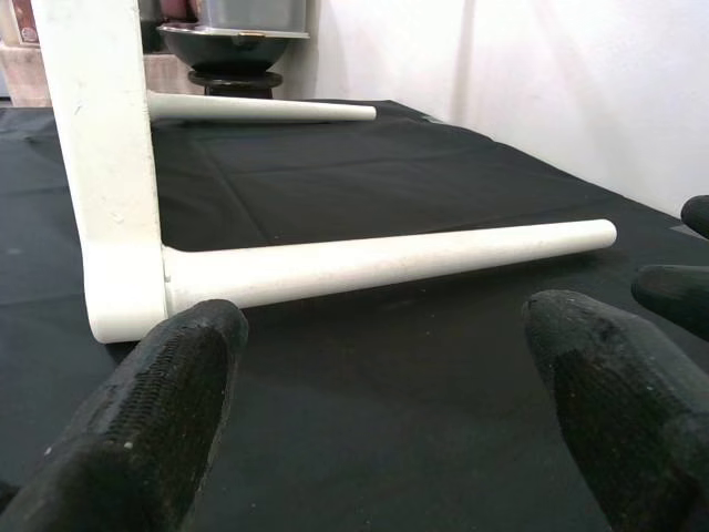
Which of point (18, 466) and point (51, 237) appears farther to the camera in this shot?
point (51, 237)

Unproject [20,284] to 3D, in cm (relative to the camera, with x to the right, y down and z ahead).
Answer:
(-21.6, 1.3, 28.6)

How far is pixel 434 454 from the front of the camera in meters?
0.209

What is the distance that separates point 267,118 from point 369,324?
0.584 meters

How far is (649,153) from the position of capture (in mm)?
555

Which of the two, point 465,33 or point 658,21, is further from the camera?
point 465,33

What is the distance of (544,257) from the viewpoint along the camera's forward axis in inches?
14.44

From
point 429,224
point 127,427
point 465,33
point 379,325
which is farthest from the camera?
point 465,33

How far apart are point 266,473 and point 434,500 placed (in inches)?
2.84

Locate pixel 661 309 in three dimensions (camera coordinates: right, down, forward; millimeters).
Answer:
(149, 22, 219)

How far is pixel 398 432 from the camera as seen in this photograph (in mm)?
217

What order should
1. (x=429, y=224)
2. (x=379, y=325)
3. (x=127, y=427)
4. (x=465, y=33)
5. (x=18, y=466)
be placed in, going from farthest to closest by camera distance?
(x=465, y=33)
(x=429, y=224)
(x=379, y=325)
(x=18, y=466)
(x=127, y=427)

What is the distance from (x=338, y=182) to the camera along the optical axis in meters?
0.529

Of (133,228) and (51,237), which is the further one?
(51,237)

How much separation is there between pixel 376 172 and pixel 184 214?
0.253 metres

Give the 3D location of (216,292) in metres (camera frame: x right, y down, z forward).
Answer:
(-0.077, 0.015, 0.247)

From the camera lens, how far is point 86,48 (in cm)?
19.3

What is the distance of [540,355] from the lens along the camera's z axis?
9.1 cm

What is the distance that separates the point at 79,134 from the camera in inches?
8.09

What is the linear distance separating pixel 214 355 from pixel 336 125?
76.8 centimetres

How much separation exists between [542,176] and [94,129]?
0.573m

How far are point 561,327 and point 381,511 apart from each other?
13.4cm

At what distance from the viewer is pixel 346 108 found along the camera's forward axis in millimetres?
825
